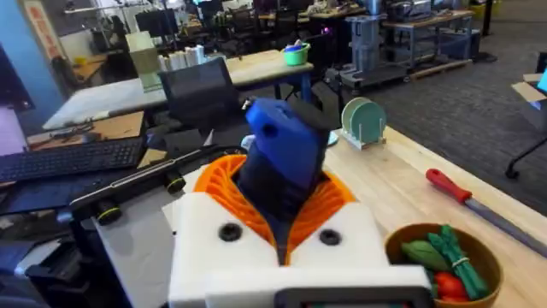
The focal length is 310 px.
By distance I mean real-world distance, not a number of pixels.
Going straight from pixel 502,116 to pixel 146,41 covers 3.22 meters.
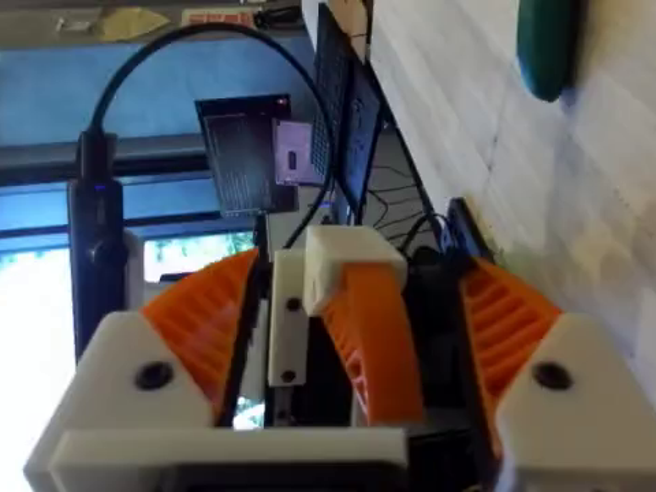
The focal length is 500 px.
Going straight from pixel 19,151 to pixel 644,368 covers 3.65 meters.
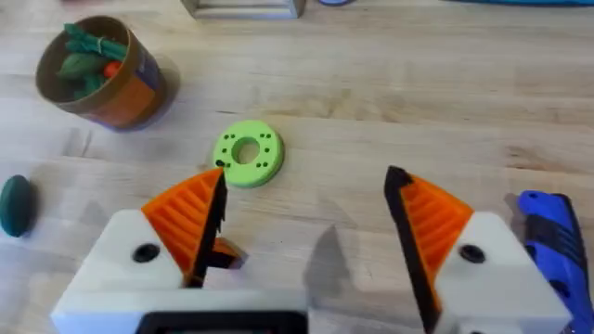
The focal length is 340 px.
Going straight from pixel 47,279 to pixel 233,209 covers 0.27 meters.
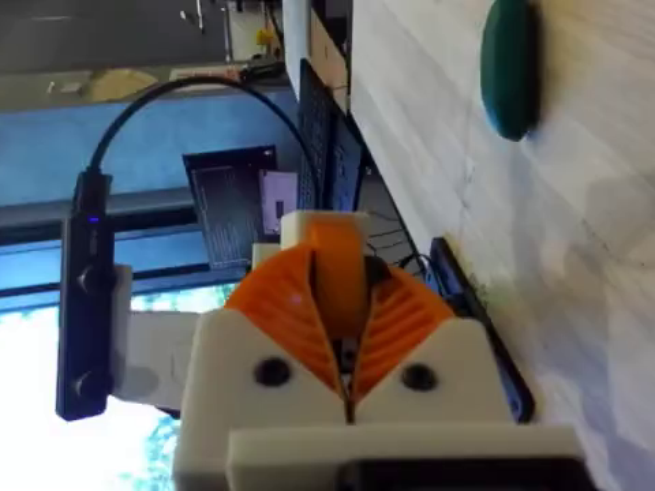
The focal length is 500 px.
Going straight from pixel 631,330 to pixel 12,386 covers 3.27 meters.
